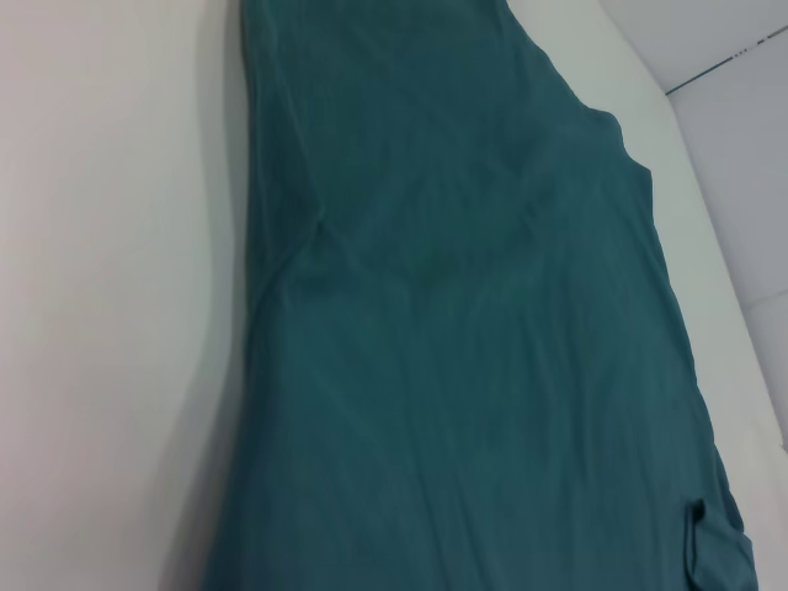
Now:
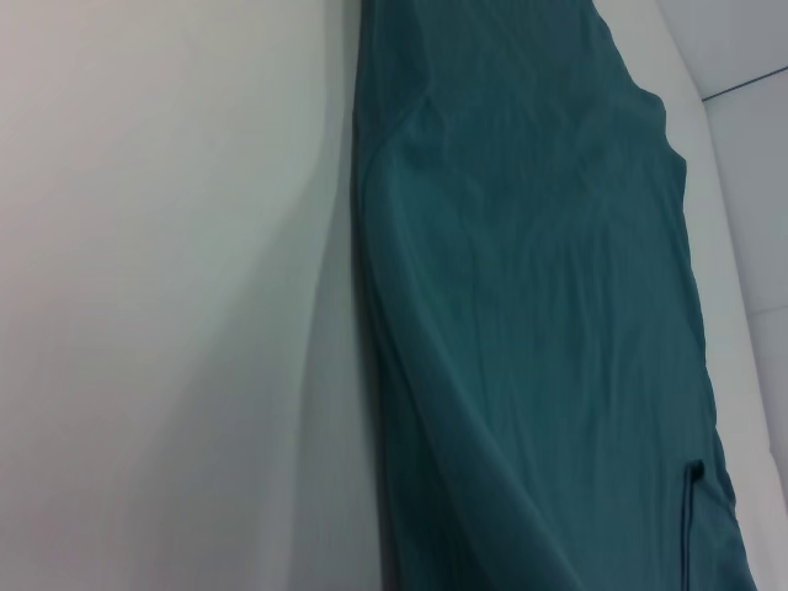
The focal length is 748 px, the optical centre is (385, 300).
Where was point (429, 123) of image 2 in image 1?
[324, 249]
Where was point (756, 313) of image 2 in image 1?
[752, 304]
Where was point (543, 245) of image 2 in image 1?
[489, 319]
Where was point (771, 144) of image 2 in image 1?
[743, 128]
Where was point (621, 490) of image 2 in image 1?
[607, 563]
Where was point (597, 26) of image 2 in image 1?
[534, 56]
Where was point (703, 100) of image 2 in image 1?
[667, 94]
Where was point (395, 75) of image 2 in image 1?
[281, 206]
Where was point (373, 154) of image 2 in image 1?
[263, 300]
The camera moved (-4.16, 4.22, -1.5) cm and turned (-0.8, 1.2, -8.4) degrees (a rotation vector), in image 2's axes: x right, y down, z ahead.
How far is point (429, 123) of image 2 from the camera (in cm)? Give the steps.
In image 1: (324, 249)
Lens distortion: small
Corrected for the turn = (324, 249) rotated by (0.8, -1.2, 8.4) degrees = (317, 229)
Disparity in x = 317 − 429 = -112 px
Pixels from centre = 317 − 385 = -68 px
Depth = (focal length × move right − pixels from centre × move ahead) ÷ disparity = (748 × (-4.16) − (-68) × (-1.5)) ÷ (-112) = (-3111.68 − 102) ÷ (-112) = -3213.68 ÷ (-112) = 28.7 cm
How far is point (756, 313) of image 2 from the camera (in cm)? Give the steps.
In image 1: (752, 304)
Lens distortion: small
Corrected for the turn = (752, 304) rotated by (0.8, -1.2, 8.4) degrees = (729, 345)
Disparity in y = 345 − 313 = 32 px
Pixels from centre = 345 − 300 = 45 px
Depth = (focal length × move down − pixels from centre × move ahead) ÷ disparity = (748 × 4.22 − 45 × (-1.5)) ÷ 32 = (3156.56 − (-67.5)) ÷ 32 = 3224.06 ÷ 32 = 100.8 cm
